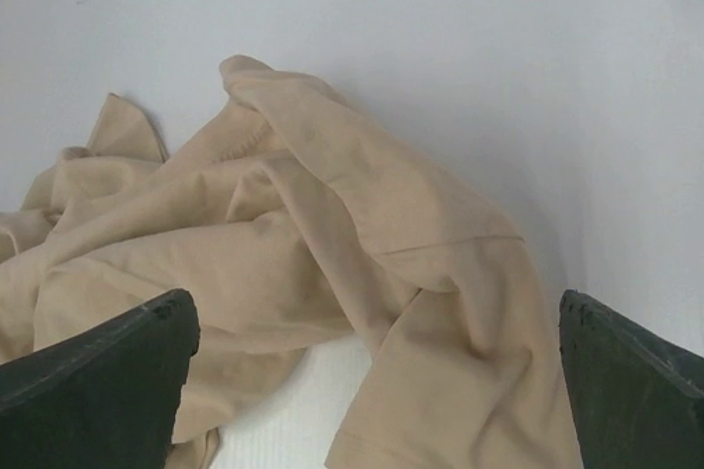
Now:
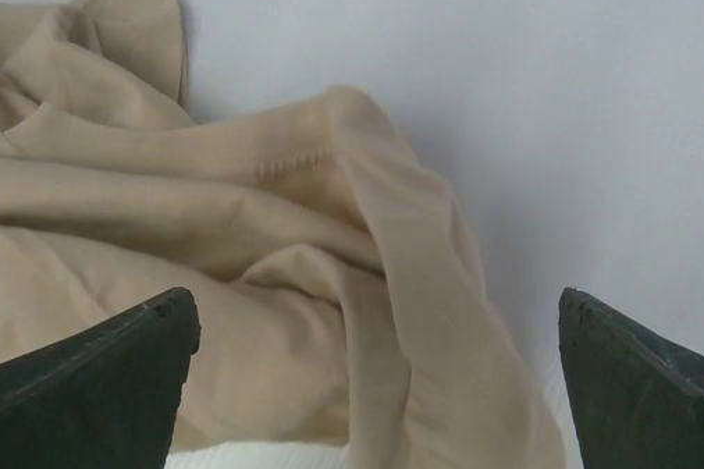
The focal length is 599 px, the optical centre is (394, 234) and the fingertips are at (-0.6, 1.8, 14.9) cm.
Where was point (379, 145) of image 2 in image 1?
[259, 72]
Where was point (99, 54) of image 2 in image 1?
[96, 156]
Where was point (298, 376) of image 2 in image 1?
[268, 248]
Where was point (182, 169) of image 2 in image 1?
[167, 188]
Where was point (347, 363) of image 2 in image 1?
[293, 219]
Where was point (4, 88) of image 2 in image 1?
[52, 215]
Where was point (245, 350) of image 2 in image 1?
[228, 252]
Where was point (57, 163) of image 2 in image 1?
[84, 222]
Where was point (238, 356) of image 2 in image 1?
[226, 260]
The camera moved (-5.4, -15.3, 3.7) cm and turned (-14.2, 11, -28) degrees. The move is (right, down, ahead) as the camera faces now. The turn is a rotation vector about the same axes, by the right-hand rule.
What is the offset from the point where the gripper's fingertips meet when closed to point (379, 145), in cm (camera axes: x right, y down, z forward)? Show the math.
In image 1: (259, 72)
Lens distortion: small
With the camera's turn undone = (259, 72) rotated by (14.2, -11, 28) degrees = (262, -197)
Shift in y = -197 - 145 = -342 px
Pixels from centre = -197 - 234 = -431 px
Depth = (focal length * move down - pixels from centre * move ahead) / shift = (599 * (-15.3) - (-431) * 3.7) / (-342) = (-9164.7 - (-1594.7)) / (-342) = -7570 / (-342) = 22.1 cm
Right of the camera = (x - centre x) * depth / focal length = (379 - 394) * 22.1 / 599 = -0.6 cm
Down from the camera = (y - centre y) * depth / focal length = (145 - 234) * 22.1 / 599 = -3.3 cm
Offset = (right, down, depth) - fingertips = (-0.6, -3.3, 22.1) - (-0.6, 1.8, 14.9) = (0.0, -5.1, 7.2) cm
Between the fingers? no
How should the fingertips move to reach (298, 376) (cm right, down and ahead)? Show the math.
In image 1: (268, 248)
Lens distortion: small
With the camera's turn undone = (268, 248) rotated by (14.2, -11, 28) degrees = (185, 1)
Shift in y = 1 - 376 = -375 px
Pixels from centre = 1 - 234 = -233 px
Depth = (focal length * move down - pixels from centre * move ahead) / shift = (599 * (-15.3) - (-233) * 3.7) / (-375) = (-9164.7 - (-862.1)) / (-375) = -8302.6 / (-375) = 22.1 cm
Right of the camera = (x - centre x) * depth / focal length = (298 - 394) * 22.1 / 599 = -3.5 cm
Down from the camera = (y - centre y) * depth / focal length = (376 - 234) * 22.1 / 599 = 5.2 cm
Offset = (right, down, depth) - fingertips = (-3.5, 5.2, 22.1) - (-0.6, 1.8, 14.9) = (-2.9, 3.4, 7.2) cm
Between the fingers? no
